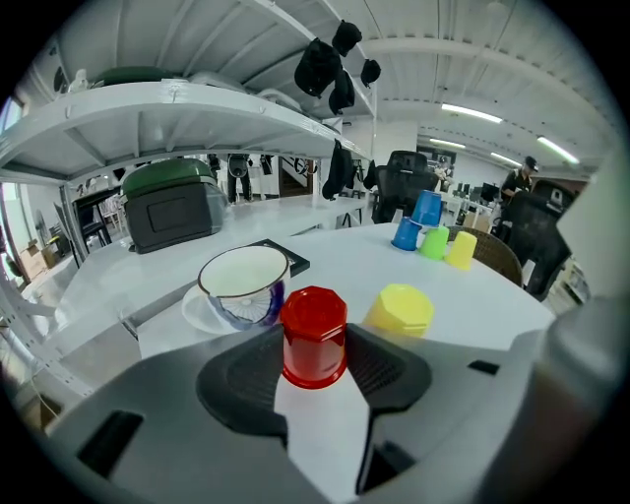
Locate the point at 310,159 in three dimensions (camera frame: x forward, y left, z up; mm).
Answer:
(1466, 39, 1002)

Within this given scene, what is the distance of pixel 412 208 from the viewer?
117.8 cm

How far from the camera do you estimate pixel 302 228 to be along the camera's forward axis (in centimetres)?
61.1

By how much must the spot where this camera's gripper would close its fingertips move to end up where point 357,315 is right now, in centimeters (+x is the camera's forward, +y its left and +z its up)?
(7.5, -5.0, -3.2)

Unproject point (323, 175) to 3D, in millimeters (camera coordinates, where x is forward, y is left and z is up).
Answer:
(1610, -107, 885)

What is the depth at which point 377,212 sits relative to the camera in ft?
4.695

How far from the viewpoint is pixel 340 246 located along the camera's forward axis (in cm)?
35.9

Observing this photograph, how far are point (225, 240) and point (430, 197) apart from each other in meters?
0.536

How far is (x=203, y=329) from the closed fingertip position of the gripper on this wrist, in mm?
119

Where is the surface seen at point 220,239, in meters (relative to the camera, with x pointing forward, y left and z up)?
(0.395, 0.274, 0.036)

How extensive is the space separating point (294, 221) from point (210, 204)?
307mm

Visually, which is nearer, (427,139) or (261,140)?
(261,140)

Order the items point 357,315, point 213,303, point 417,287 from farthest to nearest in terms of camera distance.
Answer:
point 417,287
point 357,315
point 213,303

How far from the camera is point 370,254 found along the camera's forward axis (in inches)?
12.95

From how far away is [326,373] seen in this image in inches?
3.86

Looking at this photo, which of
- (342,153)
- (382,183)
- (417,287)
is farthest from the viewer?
(382,183)

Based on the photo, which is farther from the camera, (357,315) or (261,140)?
(261,140)

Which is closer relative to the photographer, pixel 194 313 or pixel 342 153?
pixel 194 313

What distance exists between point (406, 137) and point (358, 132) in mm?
1480

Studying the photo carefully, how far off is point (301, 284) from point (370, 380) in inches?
7.06

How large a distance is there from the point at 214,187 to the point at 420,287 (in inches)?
22.86

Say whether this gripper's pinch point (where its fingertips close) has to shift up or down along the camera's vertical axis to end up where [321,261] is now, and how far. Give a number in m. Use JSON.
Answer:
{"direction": "up", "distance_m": 0.034}

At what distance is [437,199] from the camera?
268mm

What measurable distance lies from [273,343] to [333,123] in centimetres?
186.9

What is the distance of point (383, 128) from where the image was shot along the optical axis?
354.7 centimetres

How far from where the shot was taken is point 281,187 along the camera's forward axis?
3625 millimetres

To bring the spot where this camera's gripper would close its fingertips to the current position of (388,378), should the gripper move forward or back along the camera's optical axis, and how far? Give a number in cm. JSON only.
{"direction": "back", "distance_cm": 5.5}
